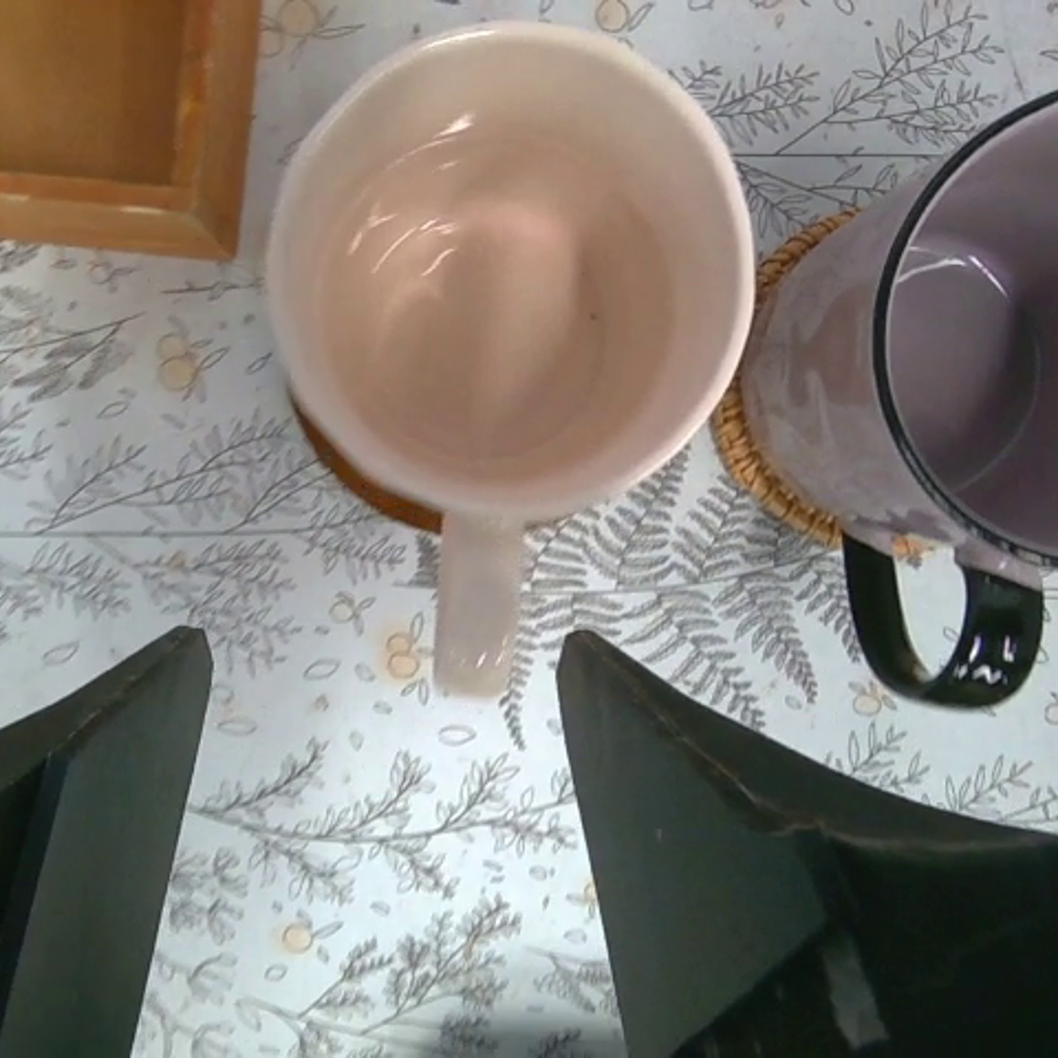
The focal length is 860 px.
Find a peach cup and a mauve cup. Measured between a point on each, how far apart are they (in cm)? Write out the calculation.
Peach cup: pixel (508, 252), depth ≈ 23.7 cm
Mauve cup: pixel (992, 375), depth ≈ 22.8 cm
Difference across the image ≈ 13.5 cm
Depth difference = 23.7 − 22.8 = 0.9 cm
Straight-line distance = √(difference across the image² + depth difference²) = √(13.5² + 0.9²) = 13.5 cm
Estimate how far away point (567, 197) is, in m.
0.207
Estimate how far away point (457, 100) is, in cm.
16.3
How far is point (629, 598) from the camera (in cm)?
25.4
